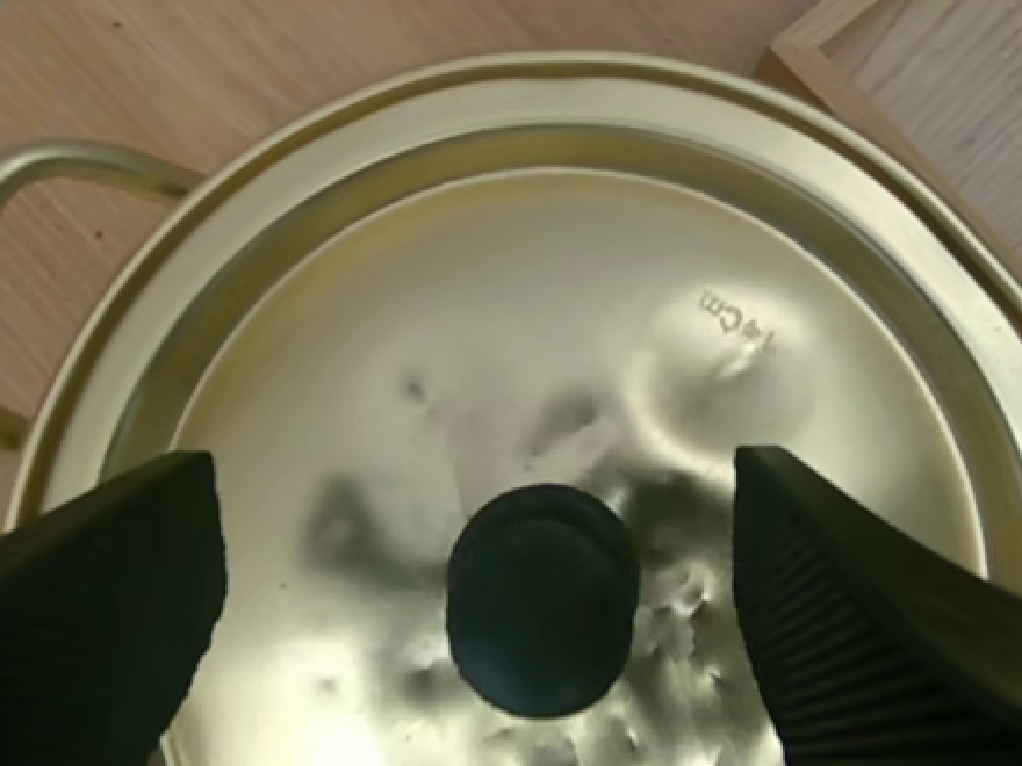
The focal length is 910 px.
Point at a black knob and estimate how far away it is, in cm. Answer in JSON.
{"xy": [544, 600], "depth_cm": 10.9}
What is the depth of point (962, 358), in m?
0.141
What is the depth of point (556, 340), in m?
0.144
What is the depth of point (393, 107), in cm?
14.9
